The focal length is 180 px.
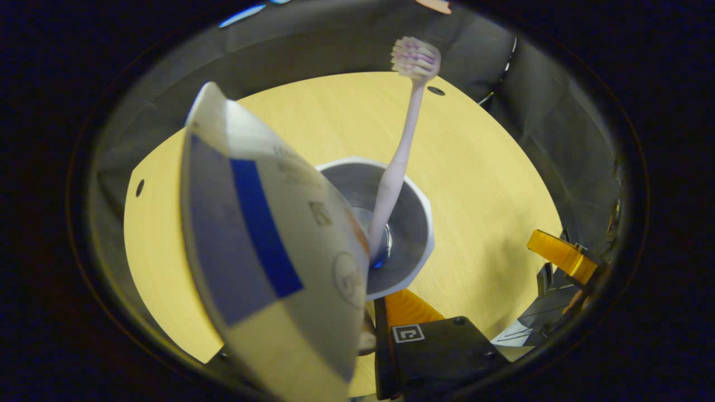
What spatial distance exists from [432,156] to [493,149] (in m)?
0.20

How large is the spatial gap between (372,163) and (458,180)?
0.23 m

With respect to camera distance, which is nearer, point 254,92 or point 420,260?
point 420,260

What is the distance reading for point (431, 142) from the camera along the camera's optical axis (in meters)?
0.29

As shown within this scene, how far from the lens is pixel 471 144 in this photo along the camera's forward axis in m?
0.30

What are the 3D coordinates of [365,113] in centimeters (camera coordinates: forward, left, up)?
(31.5, -1.4, 20.6)

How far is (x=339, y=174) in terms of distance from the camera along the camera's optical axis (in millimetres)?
122

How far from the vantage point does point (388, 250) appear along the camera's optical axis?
150 mm

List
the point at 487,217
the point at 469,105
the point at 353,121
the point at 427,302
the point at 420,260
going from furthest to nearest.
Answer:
1. the point at 469,105
2. the point at 353,121
3. the point at 487,217
4. the point at 427,302
5. the point at 420,260

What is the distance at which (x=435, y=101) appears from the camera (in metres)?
0.36

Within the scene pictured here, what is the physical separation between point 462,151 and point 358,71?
432mm

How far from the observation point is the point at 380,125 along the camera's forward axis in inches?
11.90

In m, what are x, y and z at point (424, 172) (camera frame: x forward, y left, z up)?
(0.267, -0.108, 0.056)

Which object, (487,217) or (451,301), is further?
(487,217)

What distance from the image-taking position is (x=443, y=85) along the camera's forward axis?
415mm

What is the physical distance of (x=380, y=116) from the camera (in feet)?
1.02

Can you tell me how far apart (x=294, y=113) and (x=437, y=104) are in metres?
0.34

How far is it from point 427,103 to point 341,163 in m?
0.39

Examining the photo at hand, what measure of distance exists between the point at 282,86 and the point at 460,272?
62.8 cm

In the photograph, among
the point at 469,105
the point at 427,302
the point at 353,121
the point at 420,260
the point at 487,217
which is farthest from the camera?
the point at 469,105

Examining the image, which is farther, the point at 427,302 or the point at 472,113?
the point at 472,113

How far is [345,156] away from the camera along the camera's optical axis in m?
0.27

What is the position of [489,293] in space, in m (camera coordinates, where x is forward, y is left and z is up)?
(0.192, -0.216, -0.168)
